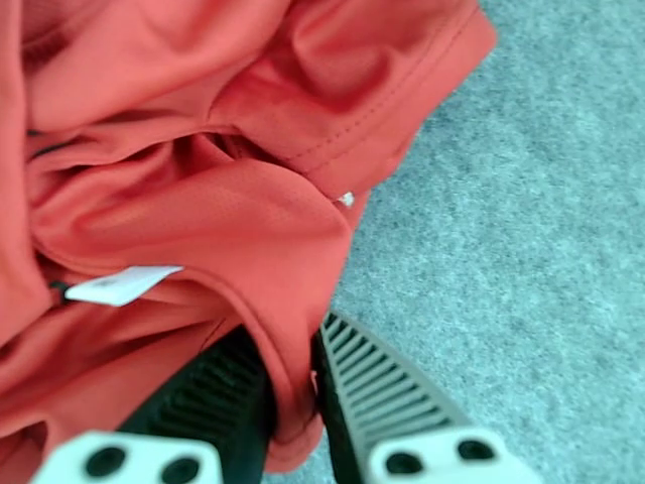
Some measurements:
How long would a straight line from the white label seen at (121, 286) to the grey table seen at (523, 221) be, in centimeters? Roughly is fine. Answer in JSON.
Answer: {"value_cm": 14}
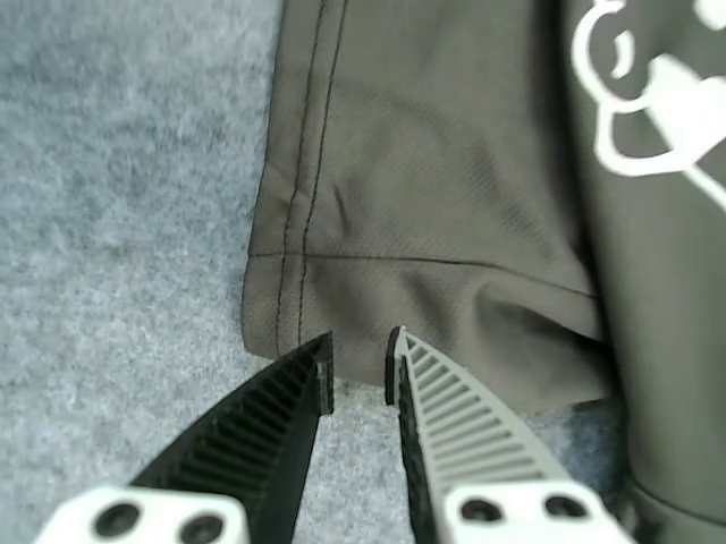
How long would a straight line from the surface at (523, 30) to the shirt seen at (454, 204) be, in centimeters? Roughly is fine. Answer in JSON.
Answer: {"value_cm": 5}
